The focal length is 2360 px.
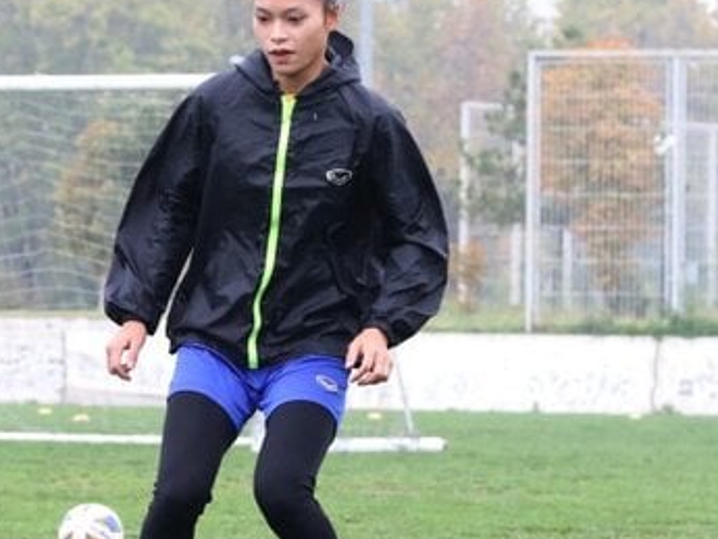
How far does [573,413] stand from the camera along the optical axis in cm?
2383

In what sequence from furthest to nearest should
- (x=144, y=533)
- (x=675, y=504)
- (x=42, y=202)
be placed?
(x=42, y=202) → (x=675, y=504) → (x=144, y=533)

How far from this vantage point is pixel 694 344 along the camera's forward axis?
947 inches

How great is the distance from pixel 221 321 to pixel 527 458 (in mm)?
10890

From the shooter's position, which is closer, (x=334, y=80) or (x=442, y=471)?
(x=334, y=80)

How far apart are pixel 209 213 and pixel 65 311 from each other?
1698 centimetres

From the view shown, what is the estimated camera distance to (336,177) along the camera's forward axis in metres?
6.72

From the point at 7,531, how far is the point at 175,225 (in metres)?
5.53

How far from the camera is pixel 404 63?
57.0 m

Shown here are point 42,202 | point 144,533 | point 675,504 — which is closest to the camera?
point 144,533

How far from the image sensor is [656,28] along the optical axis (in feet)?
220

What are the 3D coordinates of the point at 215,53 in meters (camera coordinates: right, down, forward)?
(-3.01, -4.54, 49.48)

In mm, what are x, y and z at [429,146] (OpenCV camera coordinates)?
(1504, -2611, 50205)

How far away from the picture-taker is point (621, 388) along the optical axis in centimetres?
2409

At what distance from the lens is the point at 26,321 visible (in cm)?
2464

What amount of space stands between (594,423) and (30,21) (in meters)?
32.1

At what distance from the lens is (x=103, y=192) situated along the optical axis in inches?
931

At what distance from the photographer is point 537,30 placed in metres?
64.7

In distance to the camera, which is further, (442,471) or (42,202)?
(42,202)

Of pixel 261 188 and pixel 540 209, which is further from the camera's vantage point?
pixel 540 209

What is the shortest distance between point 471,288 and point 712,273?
3.67m

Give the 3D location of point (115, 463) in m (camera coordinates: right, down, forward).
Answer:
(-1.72, 1.37, 16.70)

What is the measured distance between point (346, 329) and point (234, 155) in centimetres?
60
